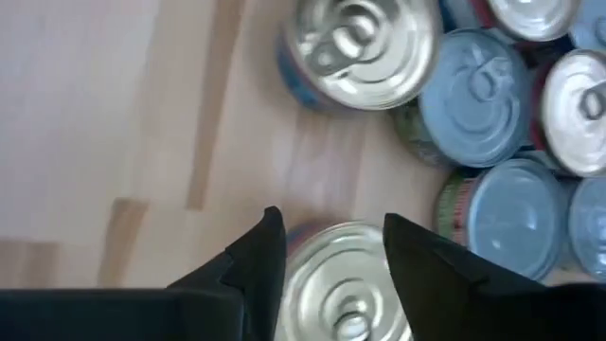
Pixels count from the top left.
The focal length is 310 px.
> Say whether the outlying tin at (x=343, y=285) is less than 100 mm from the pincer tips.
Yep.
> Ignoring left-right and up-down, how far ahead of the fingers along the approach axis is the blue-sided neighbour at (x=365, y=43)? Report lengths in mm. A rough figure will do. Number only.
72
> which way to nudge the arm for the blue-sided neighbour at (x=365, y=43), left or right
right
> Per the end effector's camera, does it need to go up or down to point at the blue-sided neighbour at (x=365, y=43)?
up
